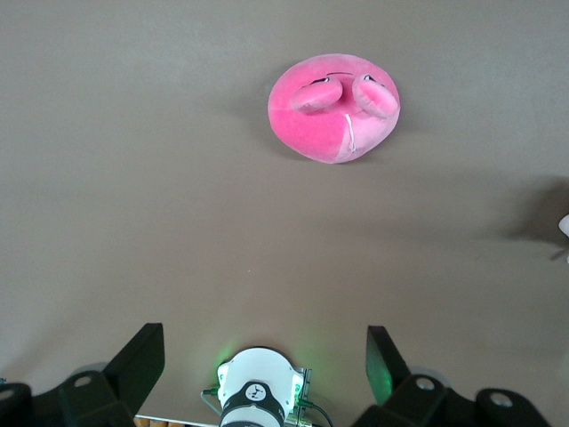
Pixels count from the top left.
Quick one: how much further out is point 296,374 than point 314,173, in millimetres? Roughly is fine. 137
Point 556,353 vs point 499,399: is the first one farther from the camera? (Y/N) Y.
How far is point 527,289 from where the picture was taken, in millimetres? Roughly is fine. 633
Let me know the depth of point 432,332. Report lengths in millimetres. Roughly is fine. 676
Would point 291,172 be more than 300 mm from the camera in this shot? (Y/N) Y.
